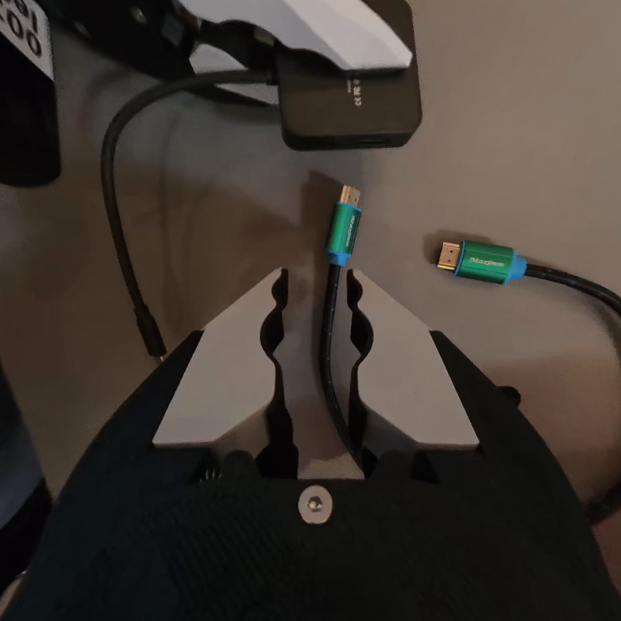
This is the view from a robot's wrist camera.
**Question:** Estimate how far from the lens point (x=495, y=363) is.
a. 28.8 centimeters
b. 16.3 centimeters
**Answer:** b

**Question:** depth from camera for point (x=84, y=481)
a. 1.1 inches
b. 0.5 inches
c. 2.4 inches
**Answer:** c

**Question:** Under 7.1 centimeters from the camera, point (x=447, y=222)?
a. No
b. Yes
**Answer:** a

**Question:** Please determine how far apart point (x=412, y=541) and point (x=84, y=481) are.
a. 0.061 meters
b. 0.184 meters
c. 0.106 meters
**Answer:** a

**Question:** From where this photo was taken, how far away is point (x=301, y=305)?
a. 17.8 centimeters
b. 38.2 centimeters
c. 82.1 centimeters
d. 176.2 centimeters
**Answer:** a

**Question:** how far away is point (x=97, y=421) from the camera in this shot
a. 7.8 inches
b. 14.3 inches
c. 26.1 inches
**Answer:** a

